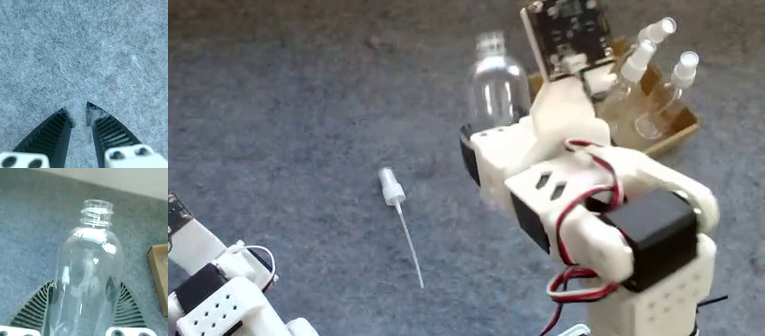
1. the camera and pixel [13, 247] less than 300 millimeters apart? Return a boolean.
false
2. Which of pixel [132, 312] and pixel [27, 206] is at the greater distance from the camera?
pixel [27, 206]
3. From where the camera sits, does pixel [166, 291] lie nearer than pixel [69, 176]? Return a boolean.
true
